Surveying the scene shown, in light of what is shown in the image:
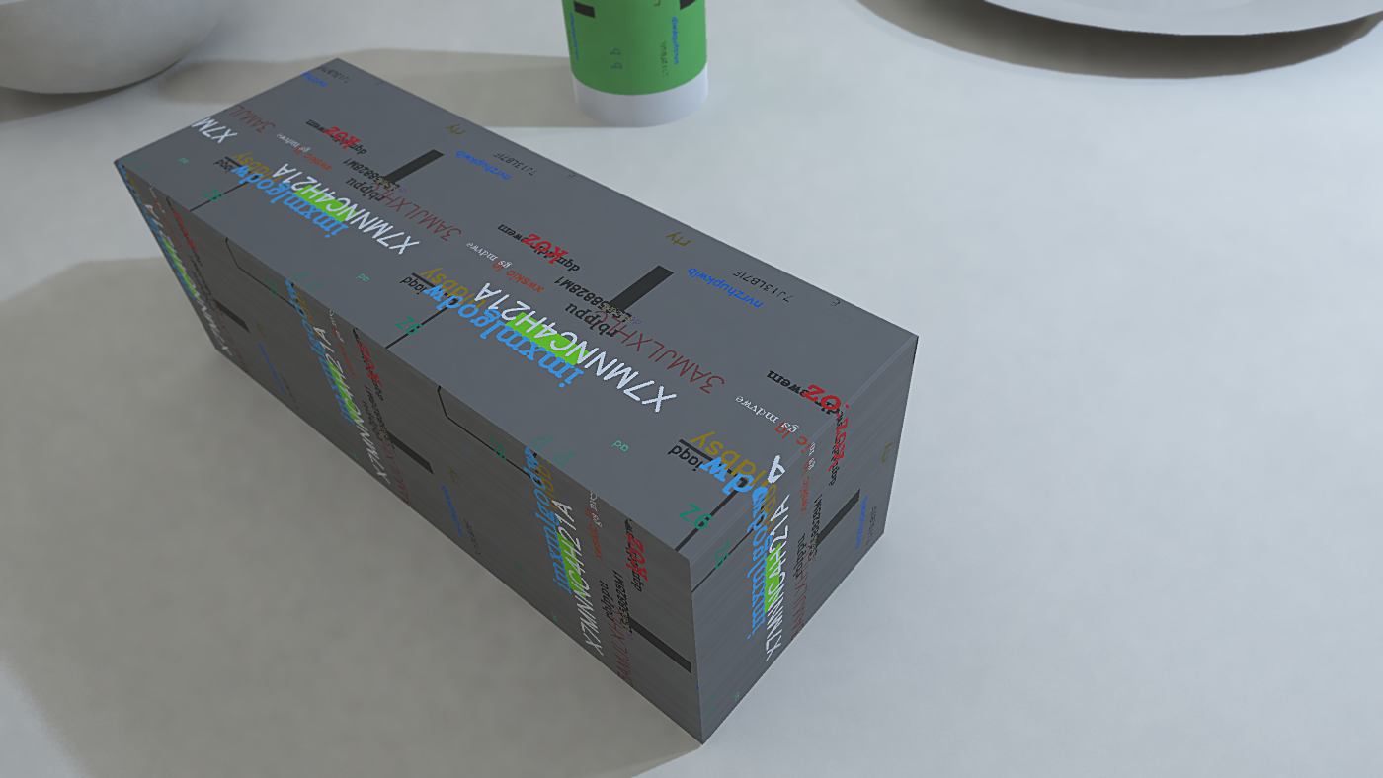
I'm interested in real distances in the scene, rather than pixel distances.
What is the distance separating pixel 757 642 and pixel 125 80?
1.309 ft

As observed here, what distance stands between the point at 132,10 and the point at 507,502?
322mm

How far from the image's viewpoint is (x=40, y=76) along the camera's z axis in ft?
1.316

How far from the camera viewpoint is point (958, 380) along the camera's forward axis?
288 mm

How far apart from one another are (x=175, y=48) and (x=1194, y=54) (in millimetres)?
455

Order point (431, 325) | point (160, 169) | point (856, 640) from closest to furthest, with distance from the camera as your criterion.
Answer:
point (431, 325) < point (856, 640) < point (160, 169)

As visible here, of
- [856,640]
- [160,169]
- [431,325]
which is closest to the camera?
[431,325]

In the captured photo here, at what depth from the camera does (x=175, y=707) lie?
0.224 meters

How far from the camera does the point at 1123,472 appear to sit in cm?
26.1

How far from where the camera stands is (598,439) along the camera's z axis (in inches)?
7.15

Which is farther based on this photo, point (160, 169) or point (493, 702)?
point (160, 169)

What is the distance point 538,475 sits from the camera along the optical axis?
183 mm

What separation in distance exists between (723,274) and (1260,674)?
15.4cm

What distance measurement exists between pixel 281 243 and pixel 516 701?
0.123 metres

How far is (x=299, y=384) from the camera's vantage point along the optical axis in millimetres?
265

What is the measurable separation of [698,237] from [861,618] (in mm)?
101

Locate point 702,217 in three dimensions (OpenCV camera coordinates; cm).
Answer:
(0.4, -6.3, 35.2)

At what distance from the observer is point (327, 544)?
0.255 meters

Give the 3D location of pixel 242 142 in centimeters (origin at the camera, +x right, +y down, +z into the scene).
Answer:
(-12.4, -6.8, 26.3)

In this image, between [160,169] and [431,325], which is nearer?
[431,325]

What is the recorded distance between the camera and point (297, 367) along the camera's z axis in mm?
256

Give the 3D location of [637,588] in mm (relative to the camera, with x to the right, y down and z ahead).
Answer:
(-10, 39, 183)

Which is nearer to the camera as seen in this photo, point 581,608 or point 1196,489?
point 581,608
